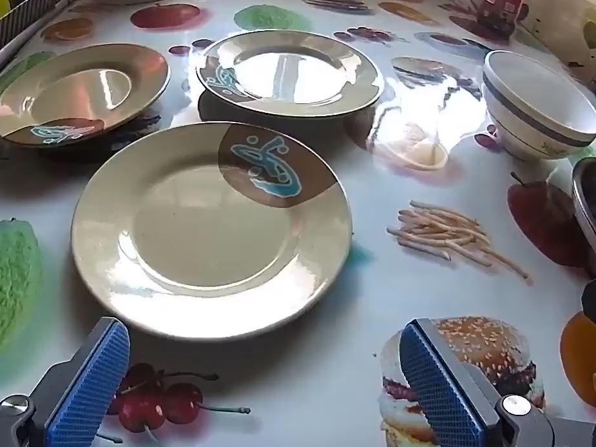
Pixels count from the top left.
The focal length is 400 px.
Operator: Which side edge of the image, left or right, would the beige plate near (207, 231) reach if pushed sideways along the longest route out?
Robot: right
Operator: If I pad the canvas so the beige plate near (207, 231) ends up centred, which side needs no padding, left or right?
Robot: right
